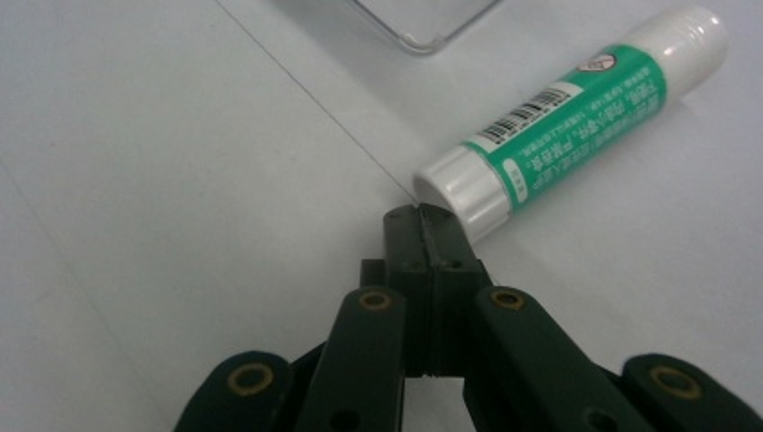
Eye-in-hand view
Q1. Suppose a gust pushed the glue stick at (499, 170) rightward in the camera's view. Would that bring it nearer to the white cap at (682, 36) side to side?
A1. Yes.

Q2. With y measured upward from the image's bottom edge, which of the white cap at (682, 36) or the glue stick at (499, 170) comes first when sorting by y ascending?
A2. The glue stick.

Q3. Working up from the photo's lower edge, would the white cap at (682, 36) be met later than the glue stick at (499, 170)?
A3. Yes.

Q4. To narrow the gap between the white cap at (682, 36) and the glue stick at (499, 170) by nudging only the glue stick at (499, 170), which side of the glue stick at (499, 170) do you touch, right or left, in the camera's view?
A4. Left.

